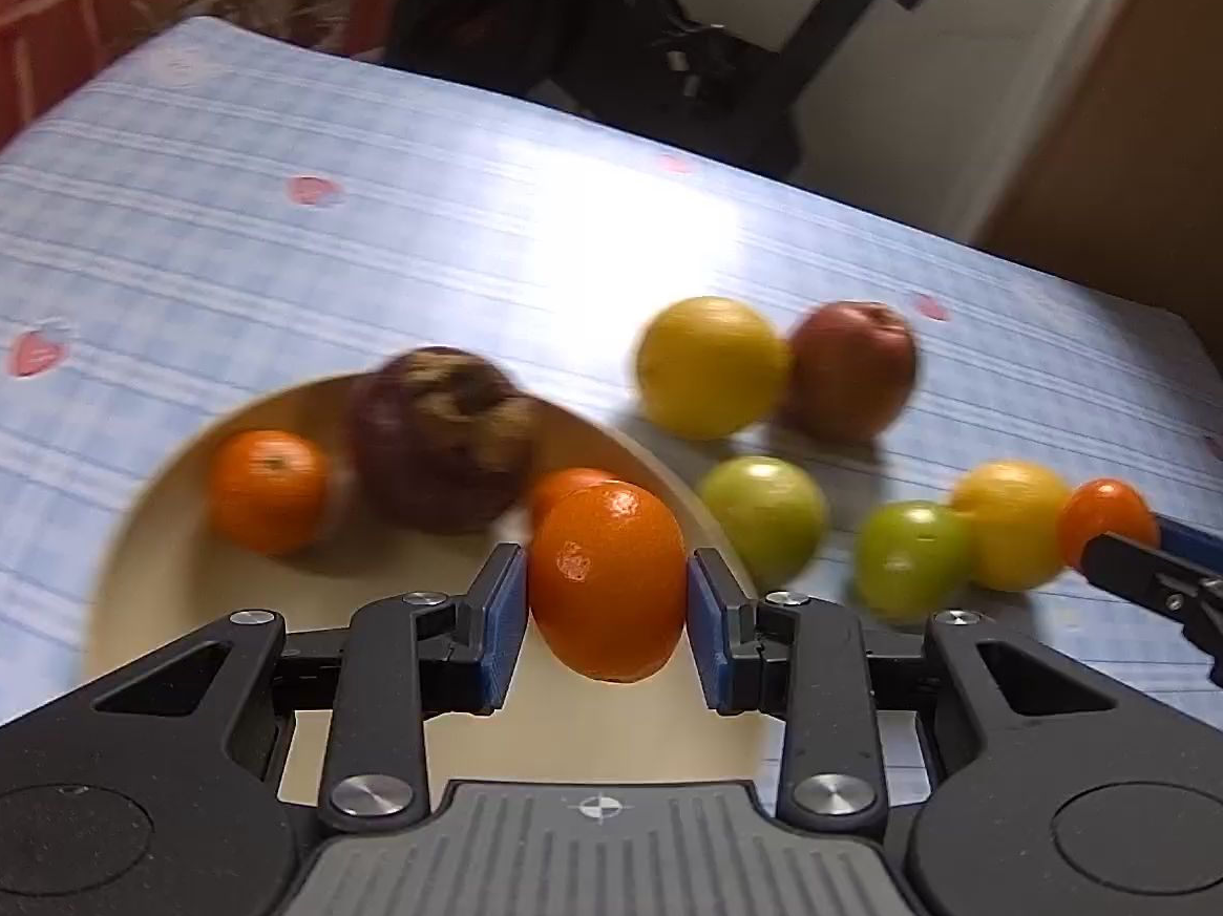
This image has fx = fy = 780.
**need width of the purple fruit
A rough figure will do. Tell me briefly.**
It measures about 6 centimeters.

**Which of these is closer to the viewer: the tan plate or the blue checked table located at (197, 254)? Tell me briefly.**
It's the tan plate.

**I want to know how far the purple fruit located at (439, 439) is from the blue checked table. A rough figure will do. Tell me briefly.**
About 18 centimeters, straight-line.

